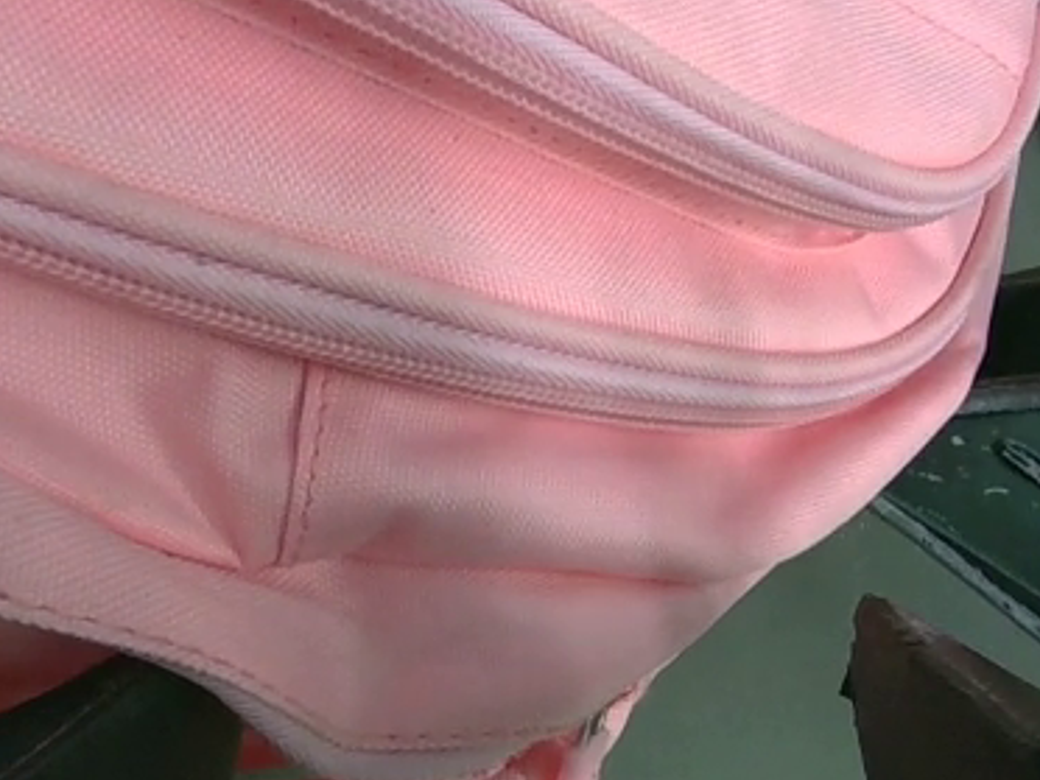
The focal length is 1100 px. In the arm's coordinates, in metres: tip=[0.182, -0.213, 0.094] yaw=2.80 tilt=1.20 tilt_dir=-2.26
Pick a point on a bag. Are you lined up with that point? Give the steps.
Bag: at (328, 155)
Where the gripper would land if lowered vertically: (272, 653)
Offset right in the image ~ -0.055 m (measured parallel to the ground, though from here the point appears right of the landing spot)
Offset up in the image ~ 0.037 m
Image right, in the arm's axes = (cos(yaw), sin(yaw)) = (cos(2.80), sin(2.80)) = (-0.942, 0.335)
Image up, in the arm's axes = (-sin(yaw), cos(yaw)) = (-0.335, -0.942)
Move = offset right * image right + offset up * image up = -0.055 * (-0.942, 0.335) + 0.037 * (-0.335, -0.942) = (0.039, -0.053) m
Goal = tip + move = (0.182, -0.213) + (0.039, -0.053) = (0.221, -0.266) m
Distance to move = sqrt(0.039**2 + (-0.053)**2) = 0.066 m
Lined up (within 0.02 m)? 0.066 >= 0.02, so no
